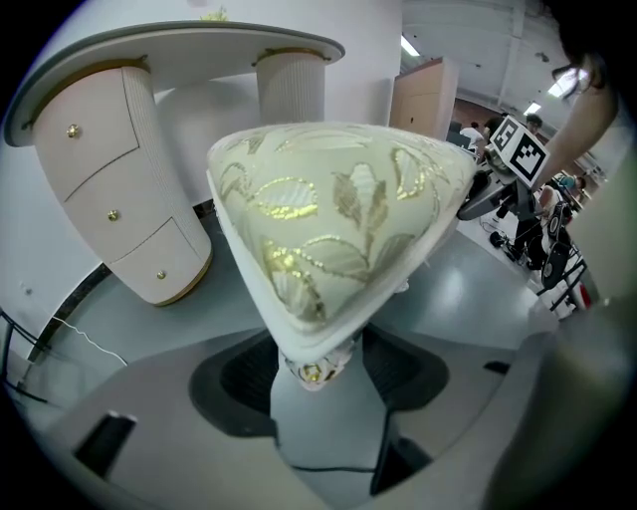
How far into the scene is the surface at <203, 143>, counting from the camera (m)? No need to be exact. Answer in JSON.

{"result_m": 0.57}

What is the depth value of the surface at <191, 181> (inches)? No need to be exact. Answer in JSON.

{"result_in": 26}

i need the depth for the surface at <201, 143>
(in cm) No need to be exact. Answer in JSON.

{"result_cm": 57}

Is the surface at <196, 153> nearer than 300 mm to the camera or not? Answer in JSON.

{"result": false}

